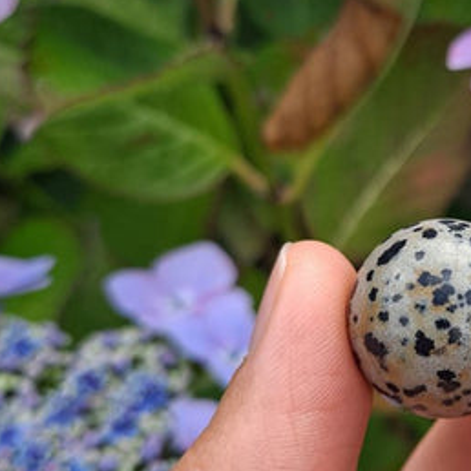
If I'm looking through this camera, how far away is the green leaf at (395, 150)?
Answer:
It's roughly 39.6 centimetres from the lens.
